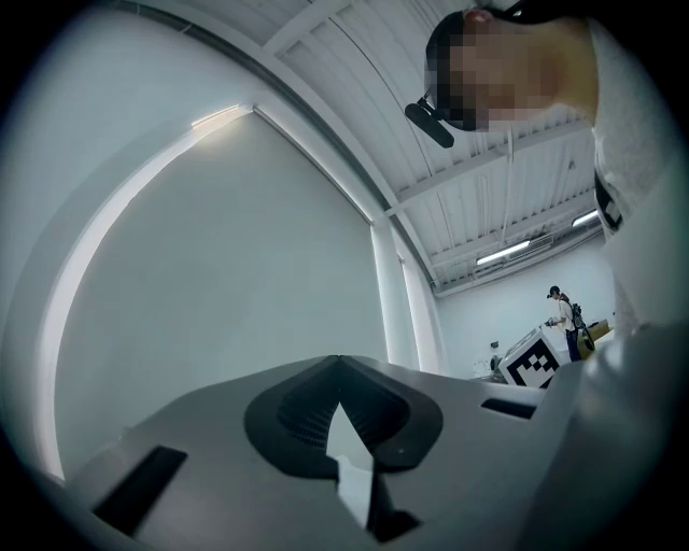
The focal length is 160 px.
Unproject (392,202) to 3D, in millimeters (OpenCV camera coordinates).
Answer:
(571, -874, 1758)

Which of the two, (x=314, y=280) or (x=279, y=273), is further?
(x=314, y=280)

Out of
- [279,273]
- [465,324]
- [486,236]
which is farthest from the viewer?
[465,324]

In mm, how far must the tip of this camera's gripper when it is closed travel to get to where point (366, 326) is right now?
970

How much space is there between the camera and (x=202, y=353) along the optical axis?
0.991 ft

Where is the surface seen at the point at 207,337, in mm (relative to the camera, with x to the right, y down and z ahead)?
(-346, 153, 327)

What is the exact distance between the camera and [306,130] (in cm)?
96.6

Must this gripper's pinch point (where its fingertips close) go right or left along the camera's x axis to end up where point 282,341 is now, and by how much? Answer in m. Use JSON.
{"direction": "left", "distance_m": 0.216}

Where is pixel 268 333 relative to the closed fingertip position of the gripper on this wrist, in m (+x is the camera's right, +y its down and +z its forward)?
(-0.251, 0.128, 0.375)

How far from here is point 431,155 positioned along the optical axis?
4.581 feet

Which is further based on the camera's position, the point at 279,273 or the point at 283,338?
the point at 279,273

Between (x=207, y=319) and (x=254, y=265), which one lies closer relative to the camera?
(x=207, y=319)

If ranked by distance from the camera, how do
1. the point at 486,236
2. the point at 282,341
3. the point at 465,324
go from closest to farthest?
the point at 282,341
the point at 486,236
the point at 465,324

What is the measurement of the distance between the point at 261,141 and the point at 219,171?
470mm

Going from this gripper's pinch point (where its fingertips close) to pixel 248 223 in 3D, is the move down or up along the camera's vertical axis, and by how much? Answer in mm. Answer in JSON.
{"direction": "up", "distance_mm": 259}

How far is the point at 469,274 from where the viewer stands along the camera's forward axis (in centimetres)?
362.6

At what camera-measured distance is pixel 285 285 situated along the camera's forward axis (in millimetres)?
613

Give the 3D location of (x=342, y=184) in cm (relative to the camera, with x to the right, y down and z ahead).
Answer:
(-0.6, -87.7, 140.6)

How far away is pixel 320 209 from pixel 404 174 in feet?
4.204

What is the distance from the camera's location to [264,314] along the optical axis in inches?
19.47

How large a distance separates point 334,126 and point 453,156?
1360 millimetres

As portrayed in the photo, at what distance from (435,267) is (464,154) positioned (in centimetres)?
230.8

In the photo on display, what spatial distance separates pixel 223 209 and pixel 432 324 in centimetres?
249.4

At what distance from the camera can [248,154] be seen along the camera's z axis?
2.083ft

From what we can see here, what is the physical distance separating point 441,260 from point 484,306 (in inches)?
77.06

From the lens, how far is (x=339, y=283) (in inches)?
36.70

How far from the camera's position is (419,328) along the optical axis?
1.990 metres
